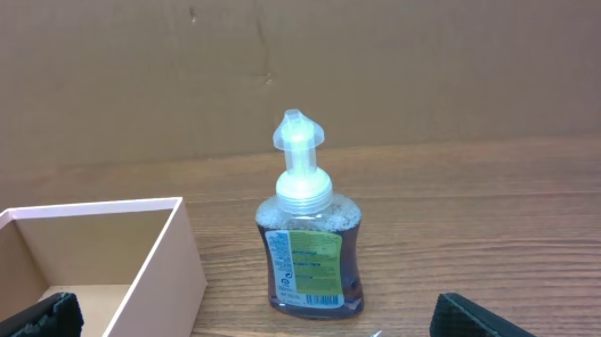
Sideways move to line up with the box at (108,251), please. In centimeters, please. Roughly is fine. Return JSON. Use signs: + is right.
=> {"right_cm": -14}
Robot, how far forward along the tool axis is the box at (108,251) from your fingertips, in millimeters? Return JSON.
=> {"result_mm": 235}
